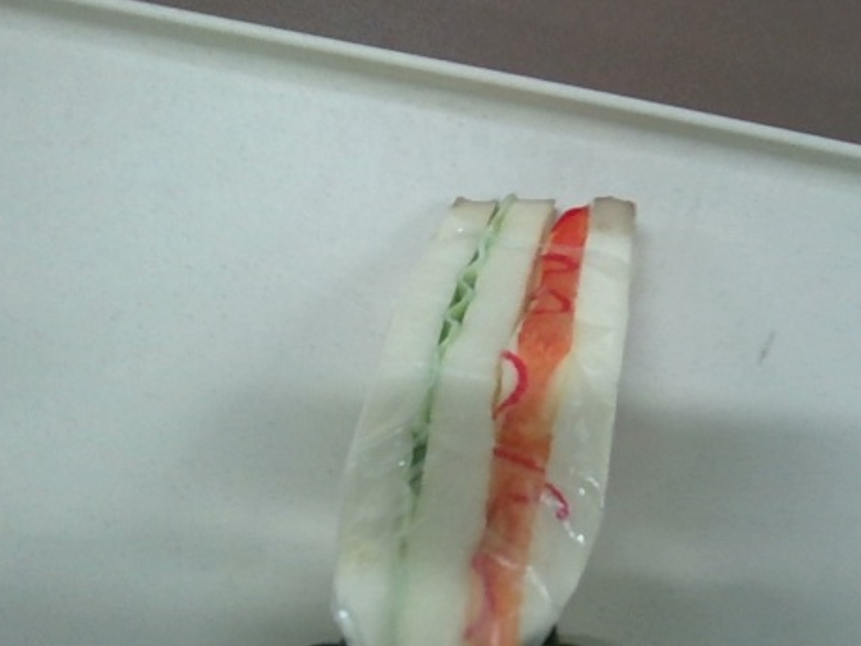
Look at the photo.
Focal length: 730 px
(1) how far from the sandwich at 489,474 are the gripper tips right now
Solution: 4.8 cm.
